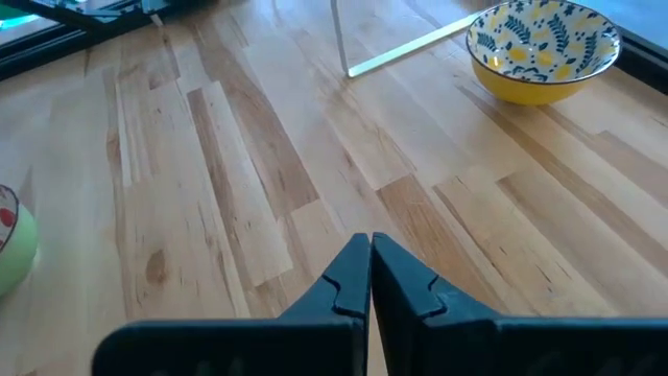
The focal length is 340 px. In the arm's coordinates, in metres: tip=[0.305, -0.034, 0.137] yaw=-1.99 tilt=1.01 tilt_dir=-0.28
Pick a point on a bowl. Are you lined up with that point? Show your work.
Bowl: pixel (544, 45)
Going straight down, the gripper lands at: (402, 345)
Offset right in the image: about 0.167 m
Offset up in the image: about 0.261 m
Image right, in the arm's axes = (cos(yaw), sin(yaw)) = (cos(-1.99), sin(-1.99)) = (-0.407, -0.913)
Image up, in the arm's axes = (-sin(yaw), cos(yaw)) = (0.913, -0.407)
Move = offset right * image right + offset up * image up = 0.167 * (-0.407, -0.913) + 0.261 * (0.913, -0.407) = (0.170, -0.259) m
Target = tip + move = (0.305, -0.034) + (0.170, -0.259) = (0.475, -0.293) m
Length of the move = sqrt(0.170^2 + (-0.259)^2) = 0.310 m
Lined up (within 0.02 m)? 0.310 >= 0.02, so no
